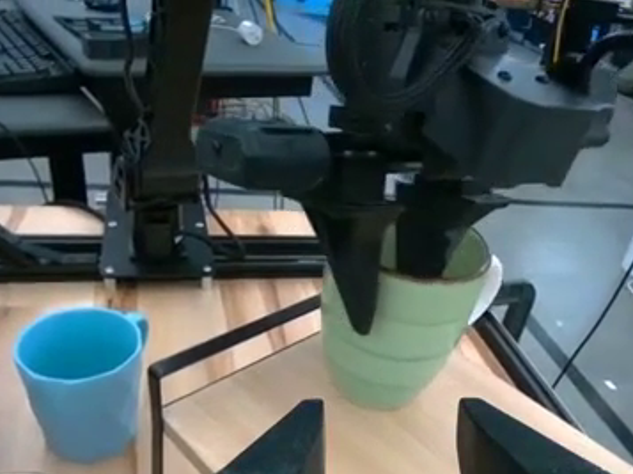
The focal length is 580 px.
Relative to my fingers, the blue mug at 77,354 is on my left.
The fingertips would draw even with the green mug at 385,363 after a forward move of 0.20 m.
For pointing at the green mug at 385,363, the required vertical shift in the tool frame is down.
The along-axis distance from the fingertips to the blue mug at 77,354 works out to 0.33 m.
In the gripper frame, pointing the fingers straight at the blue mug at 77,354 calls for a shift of 0.23 m to the left and 0.13 m down.
